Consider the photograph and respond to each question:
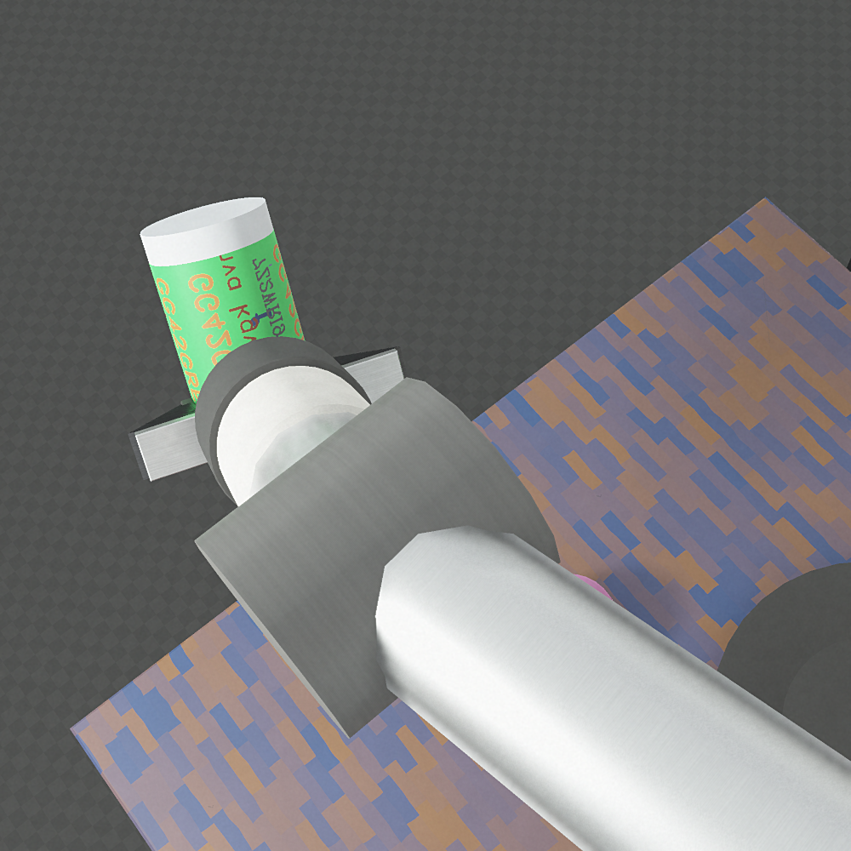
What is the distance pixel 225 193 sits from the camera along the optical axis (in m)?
1.85

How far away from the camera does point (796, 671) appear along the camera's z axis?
0.91 meters

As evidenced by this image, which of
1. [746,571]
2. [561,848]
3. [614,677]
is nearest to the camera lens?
[614,677]

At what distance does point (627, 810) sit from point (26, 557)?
4.625 ft

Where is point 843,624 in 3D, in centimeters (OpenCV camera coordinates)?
(29.3, 13.9, 91.5)

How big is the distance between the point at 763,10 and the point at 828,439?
114.1cm

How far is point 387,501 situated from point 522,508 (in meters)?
0.04

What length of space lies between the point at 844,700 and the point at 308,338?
1007 mm

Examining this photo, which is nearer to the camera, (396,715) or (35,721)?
(396,715)

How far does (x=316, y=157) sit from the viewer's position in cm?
186.7

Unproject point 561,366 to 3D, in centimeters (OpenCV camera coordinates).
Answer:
(10.6, -4.6, 102.1)

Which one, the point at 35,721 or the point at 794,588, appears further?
the point at 35,721

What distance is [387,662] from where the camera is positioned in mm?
413

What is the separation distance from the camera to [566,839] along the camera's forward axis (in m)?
0.88

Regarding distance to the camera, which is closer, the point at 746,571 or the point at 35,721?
the point at 746,571

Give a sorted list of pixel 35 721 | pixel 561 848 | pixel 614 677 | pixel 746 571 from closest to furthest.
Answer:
1. pixel 614 677
2. pixel 561 848
3. pixel 746 571
4. pixel 35 721

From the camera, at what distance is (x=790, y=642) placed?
2.988ft

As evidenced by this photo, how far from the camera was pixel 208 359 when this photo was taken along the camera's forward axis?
0.65 meters

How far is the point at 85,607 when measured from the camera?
1615 millimetres

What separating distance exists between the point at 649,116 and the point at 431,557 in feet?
5.11

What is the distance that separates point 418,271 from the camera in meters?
1.78

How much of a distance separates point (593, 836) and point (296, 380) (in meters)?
0.25

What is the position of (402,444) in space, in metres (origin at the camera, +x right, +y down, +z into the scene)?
(-0.007, 0.006, 0.427)
